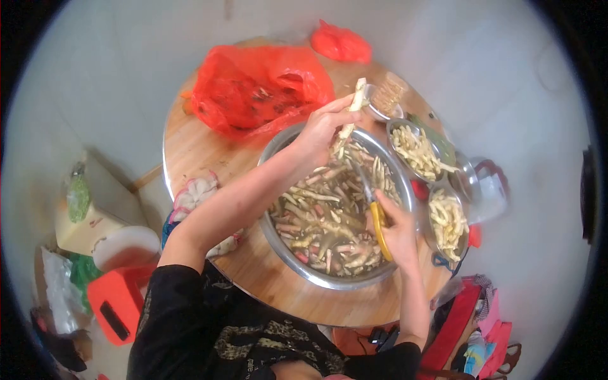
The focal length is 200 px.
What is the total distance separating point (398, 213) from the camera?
0.928 feet

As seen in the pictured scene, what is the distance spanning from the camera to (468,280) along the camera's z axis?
107.0cm

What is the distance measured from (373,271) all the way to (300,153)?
0.887 ft

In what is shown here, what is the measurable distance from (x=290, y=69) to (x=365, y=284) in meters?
0.51

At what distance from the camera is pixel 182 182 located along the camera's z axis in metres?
0.41

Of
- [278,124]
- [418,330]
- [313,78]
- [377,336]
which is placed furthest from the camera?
[377,336]

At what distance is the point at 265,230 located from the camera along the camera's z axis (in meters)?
0.32

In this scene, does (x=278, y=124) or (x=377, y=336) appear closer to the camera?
(x=278, y=124)

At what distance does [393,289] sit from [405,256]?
9.83 inches

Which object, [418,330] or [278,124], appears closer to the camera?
[418,330]

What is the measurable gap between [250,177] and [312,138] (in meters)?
0.11

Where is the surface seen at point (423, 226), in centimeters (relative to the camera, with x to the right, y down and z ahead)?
(41.0, 10.6, 53.6)

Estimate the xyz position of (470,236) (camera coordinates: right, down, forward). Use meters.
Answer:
(1.197, 0.293, 0.929)

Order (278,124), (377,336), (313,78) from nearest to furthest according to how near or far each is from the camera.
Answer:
1. (313,78)
2. (278,124)
3. (377,336)

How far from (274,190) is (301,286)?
0.24m

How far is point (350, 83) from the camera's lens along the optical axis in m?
0.75

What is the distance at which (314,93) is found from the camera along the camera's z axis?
0.40 metres

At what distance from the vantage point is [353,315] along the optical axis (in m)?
0.39

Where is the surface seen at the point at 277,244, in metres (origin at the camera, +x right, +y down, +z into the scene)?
(-0.033, 0.084, 0.316)

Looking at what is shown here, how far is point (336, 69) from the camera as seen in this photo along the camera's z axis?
2.415 ft

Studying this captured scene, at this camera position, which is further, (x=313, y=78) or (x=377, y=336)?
(x=377, y=336)

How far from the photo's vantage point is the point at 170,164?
0.42 meters

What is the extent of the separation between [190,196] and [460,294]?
2034mm
